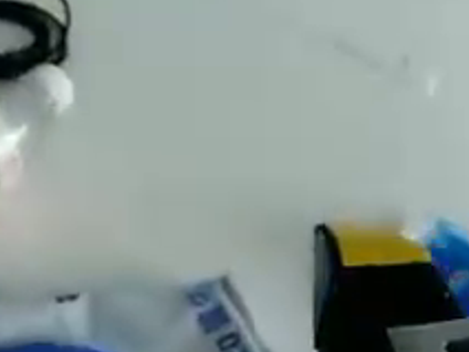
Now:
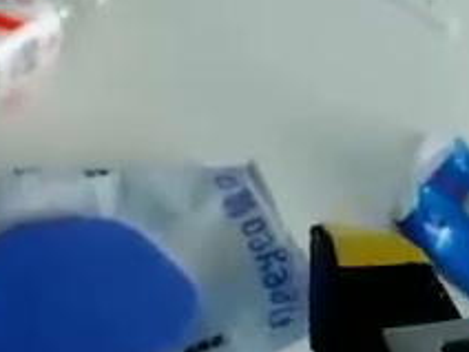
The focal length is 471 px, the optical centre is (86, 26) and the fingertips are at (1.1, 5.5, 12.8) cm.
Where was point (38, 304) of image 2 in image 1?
out of view
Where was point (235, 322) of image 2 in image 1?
out of view
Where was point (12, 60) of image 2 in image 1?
out of view
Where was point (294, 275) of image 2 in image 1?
out of view
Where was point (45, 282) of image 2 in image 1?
out of view
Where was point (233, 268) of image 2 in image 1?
out of view
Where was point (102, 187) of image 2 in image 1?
[73, 311]
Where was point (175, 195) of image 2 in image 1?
[147, 316]
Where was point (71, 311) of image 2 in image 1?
out of view
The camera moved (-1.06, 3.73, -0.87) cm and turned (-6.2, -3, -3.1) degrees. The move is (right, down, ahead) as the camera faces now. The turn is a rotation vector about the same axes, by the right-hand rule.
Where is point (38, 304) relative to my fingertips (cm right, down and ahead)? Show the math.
In image 1: out of view, so can't triangulate
Depth by eye ~ 17.1 cm
Right of the camera ~ -2.0 cm
Down from the camera ~ 11.6 cm
From the fingertips = (right, down, depth) - fingertips = (-2.0, 11.6, 17.1) - (1.1, 5.5, 12.8) = (-3.1, 6.1, 4.3) cm
If I closed now, would that point be between the fingertips? no
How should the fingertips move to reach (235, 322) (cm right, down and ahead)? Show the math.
In image 1: out of view, so can't triangulate
Depth by eye ~ 16.5 cm
Right of the camera ~ 6.4 cm
Down from the camera ~ 12.7 cm
From the fingertips = (right, down, depth) - fingertips = (6.4, 12.7, 16.5) - (1.1, 5.5, 12.8) = (5.3, 7.2, 3.7) cm
If I closed now, would that point be between the fingertips? no
